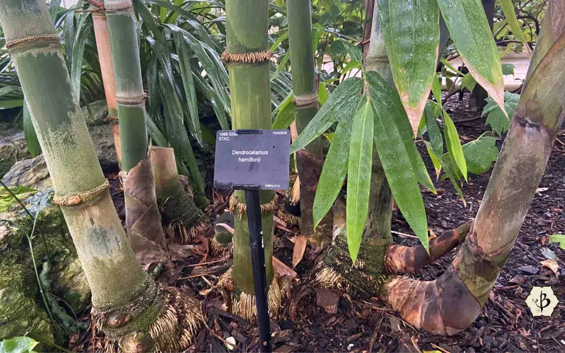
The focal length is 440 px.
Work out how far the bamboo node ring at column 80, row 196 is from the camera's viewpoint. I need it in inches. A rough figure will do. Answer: 27in
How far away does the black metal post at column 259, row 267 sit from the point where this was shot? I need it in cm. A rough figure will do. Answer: 71cm
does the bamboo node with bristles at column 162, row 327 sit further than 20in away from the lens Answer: Yes
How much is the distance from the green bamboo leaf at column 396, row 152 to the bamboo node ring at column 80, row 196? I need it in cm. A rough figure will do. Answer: 48cm
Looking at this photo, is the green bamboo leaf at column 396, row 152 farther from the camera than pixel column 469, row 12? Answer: Yes
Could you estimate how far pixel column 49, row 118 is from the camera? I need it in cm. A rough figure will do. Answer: 64cm
